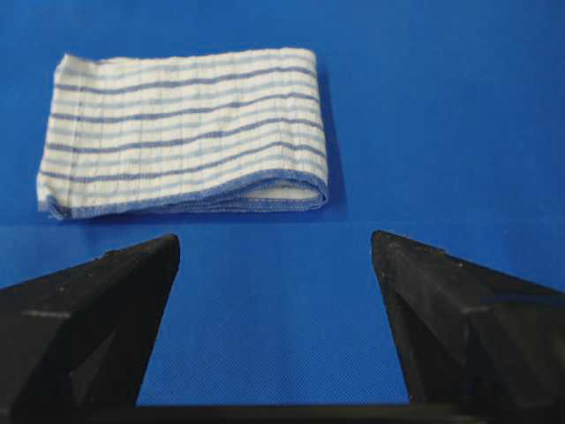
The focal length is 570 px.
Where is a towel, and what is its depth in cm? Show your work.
Pixel: (186, 132)
Edge pixels: (45, 138), (324, 129)
Apparent size = √((324 - 45)² + (138 - 129)²) = 279 px
Real size ≈ 17.6 cm
Distance = focal length · real size / apparent size = 570 · 17.6 / 279 = 36.0 cm
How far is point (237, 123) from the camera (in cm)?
37.3
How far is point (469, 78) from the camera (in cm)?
42.5
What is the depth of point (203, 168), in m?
0.353
